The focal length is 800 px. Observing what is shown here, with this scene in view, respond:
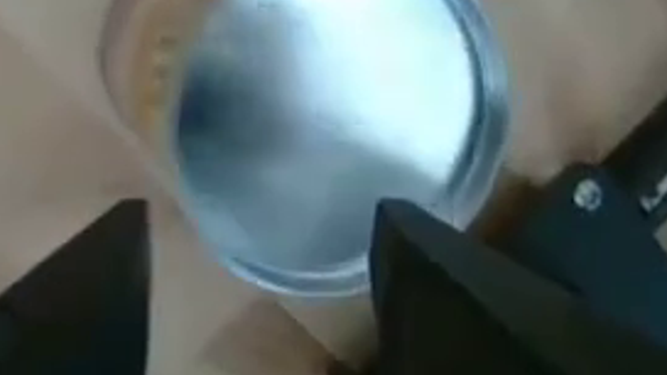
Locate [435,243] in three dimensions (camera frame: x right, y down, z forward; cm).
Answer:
(1.1, 0.6, 9.4)

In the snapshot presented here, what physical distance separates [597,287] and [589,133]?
5.2 cm

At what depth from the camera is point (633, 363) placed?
0.070m

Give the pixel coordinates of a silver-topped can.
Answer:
(339,121)

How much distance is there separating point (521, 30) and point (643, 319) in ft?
0.338

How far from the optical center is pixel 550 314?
0.257 ft

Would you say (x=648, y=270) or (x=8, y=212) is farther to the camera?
(x=648, y=270)

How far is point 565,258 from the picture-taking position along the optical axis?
27.3cm

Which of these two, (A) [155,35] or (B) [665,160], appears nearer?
(A) [155,35]

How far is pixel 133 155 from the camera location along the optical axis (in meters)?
0.232

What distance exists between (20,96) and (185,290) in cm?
8.0

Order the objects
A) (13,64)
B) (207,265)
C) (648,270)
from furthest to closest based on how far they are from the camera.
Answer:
1. (648,270)
2. (207,265)
3. (13,64)

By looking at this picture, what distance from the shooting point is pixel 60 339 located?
0.209ft

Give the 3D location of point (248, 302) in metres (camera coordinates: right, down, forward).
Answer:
(-0.028, 0.037, 0.261)

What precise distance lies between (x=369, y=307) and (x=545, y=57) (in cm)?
10.1

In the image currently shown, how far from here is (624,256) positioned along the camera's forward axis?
11.02 inches

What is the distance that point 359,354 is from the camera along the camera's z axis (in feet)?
0.922

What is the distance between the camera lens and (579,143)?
29.2 centimetres
